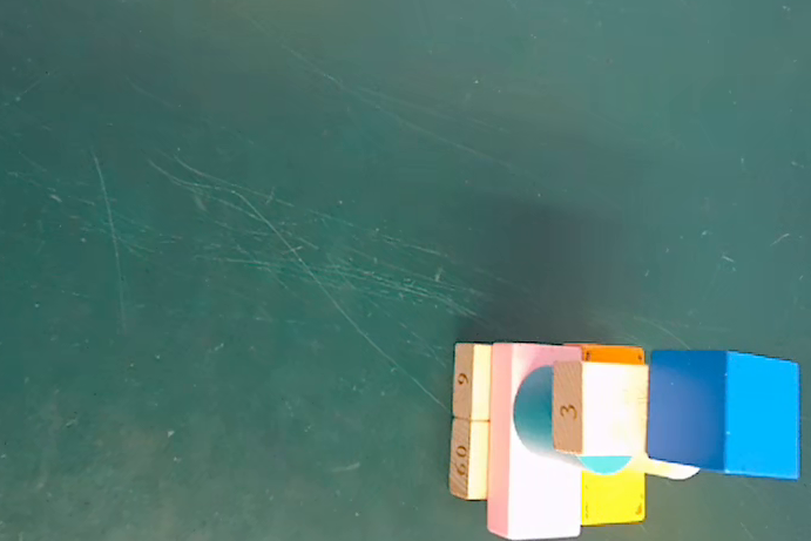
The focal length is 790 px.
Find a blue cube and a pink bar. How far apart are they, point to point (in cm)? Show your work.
Blue cube: pixel (722, 398), depth ≈ 21.4 cm
Pink bar: pixel (534, 505), depth ≈ 26.4 cm
Gap in the image plane ≈ 6.5 cm
Depth gap = 26.4 - 21.4 = 5.0 cm
Total distance = √(gap in the image plane² + depth gap²) = √(6.5² + 5.0²) = 8.2 cm
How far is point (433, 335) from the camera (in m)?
0.290
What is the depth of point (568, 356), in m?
0.280
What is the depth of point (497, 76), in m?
0.318
